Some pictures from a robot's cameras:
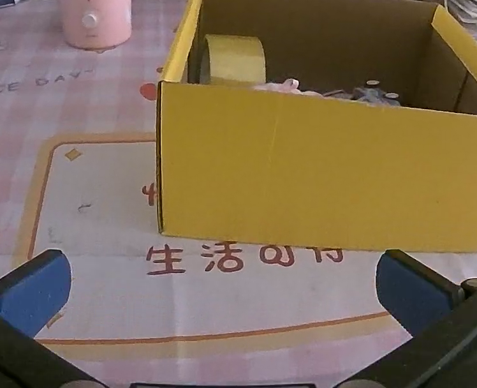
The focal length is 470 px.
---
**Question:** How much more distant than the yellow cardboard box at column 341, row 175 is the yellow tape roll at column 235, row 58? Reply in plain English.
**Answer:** It's 7.5 cm deeper.

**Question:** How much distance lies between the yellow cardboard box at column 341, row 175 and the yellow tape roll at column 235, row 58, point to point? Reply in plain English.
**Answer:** roughly 13.3 cm

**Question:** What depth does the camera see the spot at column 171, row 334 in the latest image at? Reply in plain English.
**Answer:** It's roughly 26.4 cm from the lens.

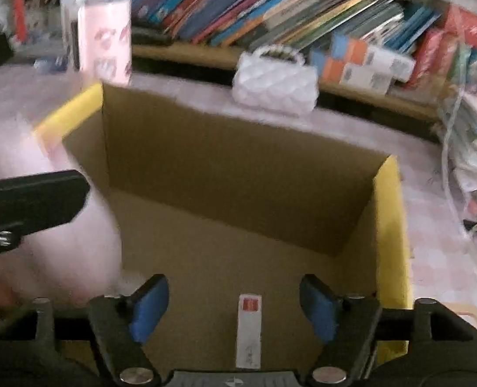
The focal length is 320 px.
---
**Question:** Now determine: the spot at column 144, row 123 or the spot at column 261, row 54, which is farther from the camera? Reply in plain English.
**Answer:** The spot at column 261, row 54.

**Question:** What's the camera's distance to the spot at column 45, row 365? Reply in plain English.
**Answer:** 5.2 cm.

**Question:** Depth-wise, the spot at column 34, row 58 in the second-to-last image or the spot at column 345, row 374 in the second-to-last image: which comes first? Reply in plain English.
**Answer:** It looks like the spot at column 345, row 374 in the second-to-last image is nearer.

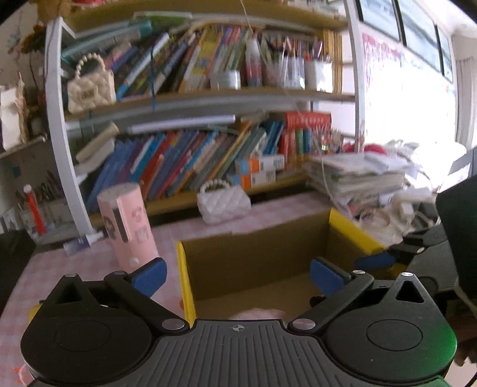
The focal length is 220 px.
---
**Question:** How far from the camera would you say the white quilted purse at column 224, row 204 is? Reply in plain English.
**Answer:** Close to 54.4 cm.

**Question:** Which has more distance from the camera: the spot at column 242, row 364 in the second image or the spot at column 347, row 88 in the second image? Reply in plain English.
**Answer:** The spot at column 347, row 88 in the second image is the farther one.

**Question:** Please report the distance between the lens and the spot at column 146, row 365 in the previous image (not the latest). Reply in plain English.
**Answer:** Looks like 5.9 cm.

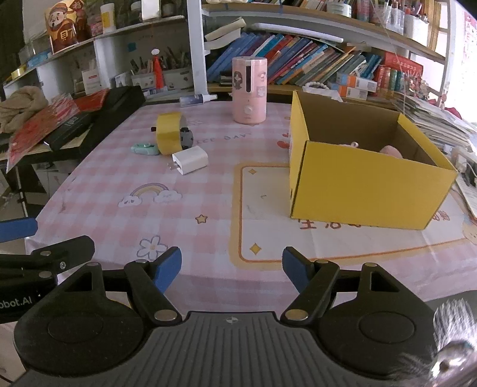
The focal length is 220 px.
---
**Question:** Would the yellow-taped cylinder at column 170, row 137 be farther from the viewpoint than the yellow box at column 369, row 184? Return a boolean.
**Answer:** True

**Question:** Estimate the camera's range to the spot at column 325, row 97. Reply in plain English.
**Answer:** Somewhere near 36.0 cm.

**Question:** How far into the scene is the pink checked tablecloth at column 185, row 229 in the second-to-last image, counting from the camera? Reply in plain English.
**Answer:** Somewhere near 53.8 cm.

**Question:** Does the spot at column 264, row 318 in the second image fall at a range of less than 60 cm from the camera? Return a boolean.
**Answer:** True

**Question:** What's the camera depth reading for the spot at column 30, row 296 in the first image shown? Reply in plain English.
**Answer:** Its depth is about 10.3 cm.

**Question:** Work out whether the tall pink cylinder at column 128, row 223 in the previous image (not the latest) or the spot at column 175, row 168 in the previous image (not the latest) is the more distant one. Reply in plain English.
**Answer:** The spot at column 175, row 168 in the previous image (not the latest), by depth.

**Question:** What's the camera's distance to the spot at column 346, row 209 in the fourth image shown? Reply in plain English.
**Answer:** About 26.3 cm from the camera.

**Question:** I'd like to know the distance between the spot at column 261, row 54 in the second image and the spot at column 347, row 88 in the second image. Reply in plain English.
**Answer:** 15.6 cm

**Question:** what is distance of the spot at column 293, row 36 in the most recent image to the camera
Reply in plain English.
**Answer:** 57.7 cm from the camera.

